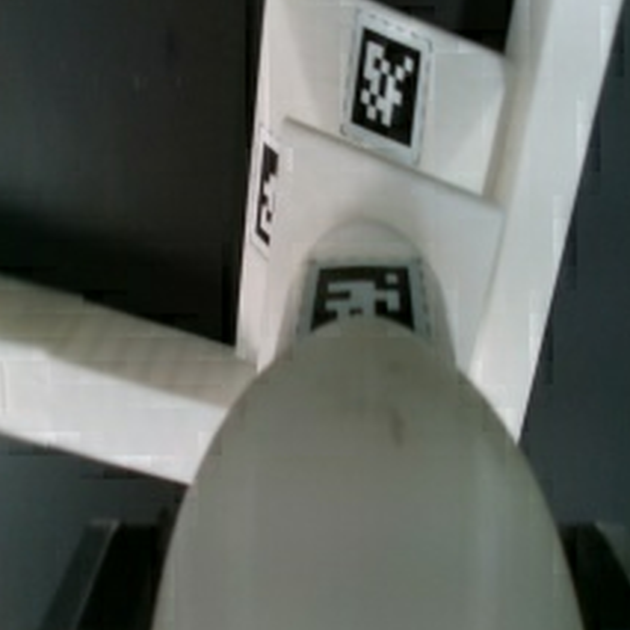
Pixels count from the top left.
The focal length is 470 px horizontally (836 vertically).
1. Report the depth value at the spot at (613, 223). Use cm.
18.4 cm, roughly.
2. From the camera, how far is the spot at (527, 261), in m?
It's roughly 0.157 m from the lens.
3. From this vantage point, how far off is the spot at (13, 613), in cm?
It's 23.5 cm away.
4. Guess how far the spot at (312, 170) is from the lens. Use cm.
It's 11.8 cm away.
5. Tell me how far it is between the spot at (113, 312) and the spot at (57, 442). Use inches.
Looks like 1.4 in.
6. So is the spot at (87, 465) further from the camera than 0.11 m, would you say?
yes
